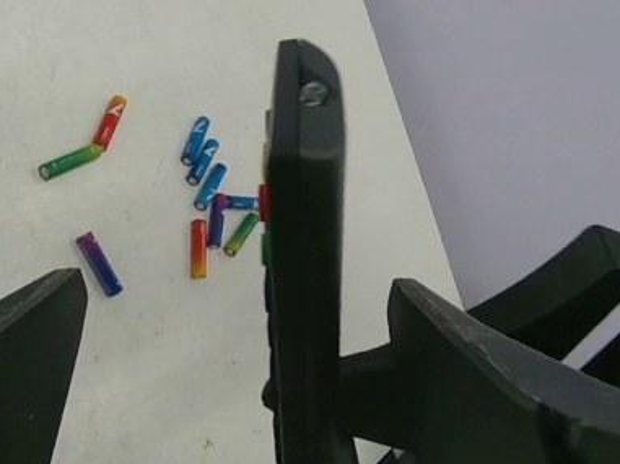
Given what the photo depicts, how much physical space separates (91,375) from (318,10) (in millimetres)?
447

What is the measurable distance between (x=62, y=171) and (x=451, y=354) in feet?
1.095

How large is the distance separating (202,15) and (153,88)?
0.098 meters

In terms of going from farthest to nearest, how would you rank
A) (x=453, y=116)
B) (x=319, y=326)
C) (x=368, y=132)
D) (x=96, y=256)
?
(x=453, y=116) → (x=368, y=132) → (x=96, y=256) → (x=319, y=326)

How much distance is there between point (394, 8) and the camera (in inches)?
30.06

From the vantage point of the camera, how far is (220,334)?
466 mm

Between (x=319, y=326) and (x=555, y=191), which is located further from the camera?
(x=555, y=191)

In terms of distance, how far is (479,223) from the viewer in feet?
2.533

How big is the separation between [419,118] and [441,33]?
101 mm

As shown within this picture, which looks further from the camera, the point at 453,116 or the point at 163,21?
the point at 453,116

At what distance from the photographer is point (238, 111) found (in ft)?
1.745

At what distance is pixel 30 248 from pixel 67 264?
2.6 centimetres

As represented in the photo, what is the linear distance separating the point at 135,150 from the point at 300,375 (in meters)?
0.334

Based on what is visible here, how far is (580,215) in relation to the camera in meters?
0.707

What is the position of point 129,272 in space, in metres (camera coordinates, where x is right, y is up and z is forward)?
(-0.119, -0.027, 0.414)

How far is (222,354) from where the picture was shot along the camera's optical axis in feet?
1.519

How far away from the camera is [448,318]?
0.116 metres

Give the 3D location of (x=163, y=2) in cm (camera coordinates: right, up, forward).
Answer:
(-11.5, 18.0, 48.9)

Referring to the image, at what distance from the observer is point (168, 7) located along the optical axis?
0.492 meters

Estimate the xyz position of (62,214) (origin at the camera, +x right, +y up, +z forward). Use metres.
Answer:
(-0.153, 0.011, 0.385)

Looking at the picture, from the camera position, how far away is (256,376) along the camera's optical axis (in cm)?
48.5

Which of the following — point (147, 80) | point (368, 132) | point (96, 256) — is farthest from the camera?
point (368, 132)

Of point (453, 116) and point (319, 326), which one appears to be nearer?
point (319, 326)
